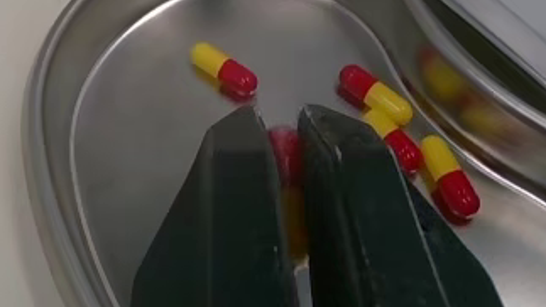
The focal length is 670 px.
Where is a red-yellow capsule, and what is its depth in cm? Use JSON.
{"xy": [453, 191], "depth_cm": 16.6}
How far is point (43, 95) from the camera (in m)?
0.17
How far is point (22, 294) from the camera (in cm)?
16.6
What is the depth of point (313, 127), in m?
0.09
